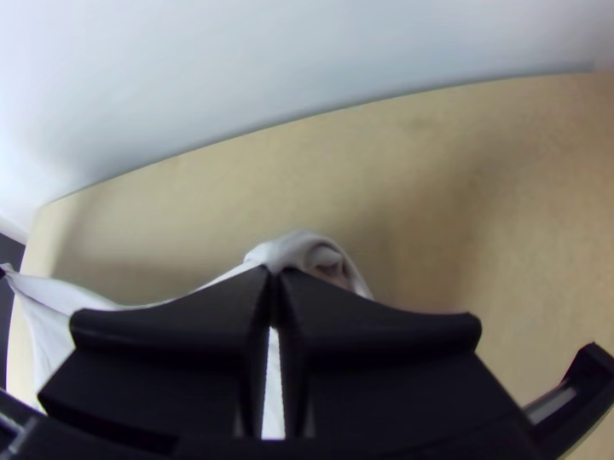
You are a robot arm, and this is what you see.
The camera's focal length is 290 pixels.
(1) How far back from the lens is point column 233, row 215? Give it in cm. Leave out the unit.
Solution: 27.4
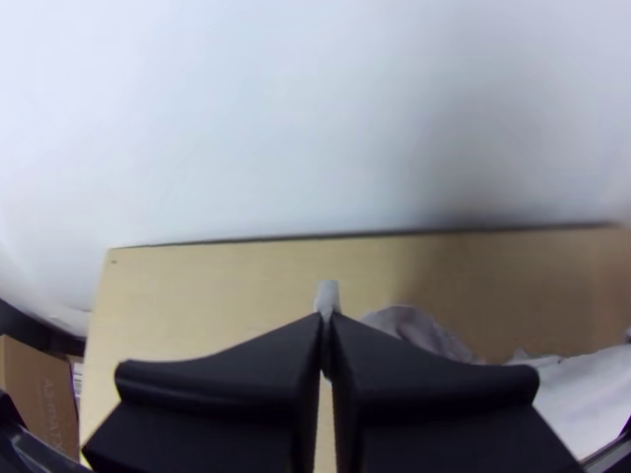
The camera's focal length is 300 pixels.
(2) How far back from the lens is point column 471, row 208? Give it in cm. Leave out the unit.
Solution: 45.0
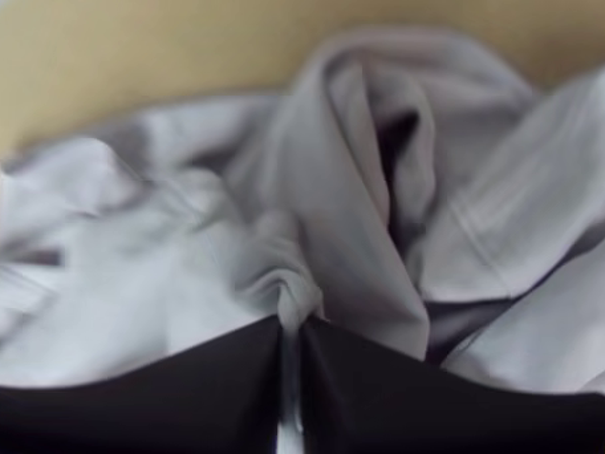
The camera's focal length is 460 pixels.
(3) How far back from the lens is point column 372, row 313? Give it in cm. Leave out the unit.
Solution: 13.6
